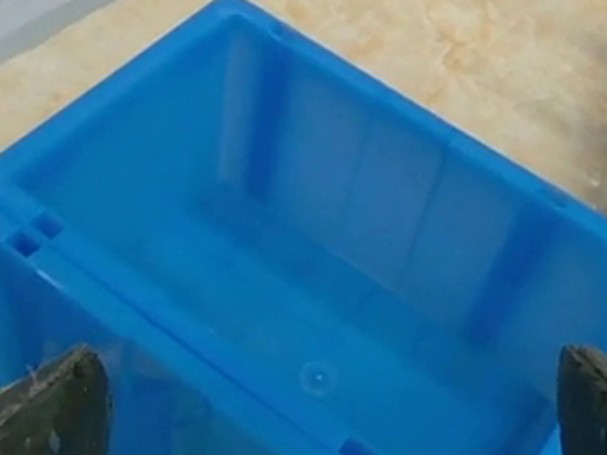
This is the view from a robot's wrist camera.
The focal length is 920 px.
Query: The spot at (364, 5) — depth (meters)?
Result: The camera is 0.600 m from the spot at (364, 5).
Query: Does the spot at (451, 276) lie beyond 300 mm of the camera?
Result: yes
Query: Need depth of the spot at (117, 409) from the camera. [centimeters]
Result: Around 35.0 cm.
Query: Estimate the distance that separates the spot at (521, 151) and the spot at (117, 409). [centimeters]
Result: About 29.7 cm, straight-line.
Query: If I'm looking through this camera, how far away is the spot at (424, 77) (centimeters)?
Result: 56.5 cm.
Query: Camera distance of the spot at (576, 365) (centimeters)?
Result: Roughly 13.6 cm from the viewpoint.
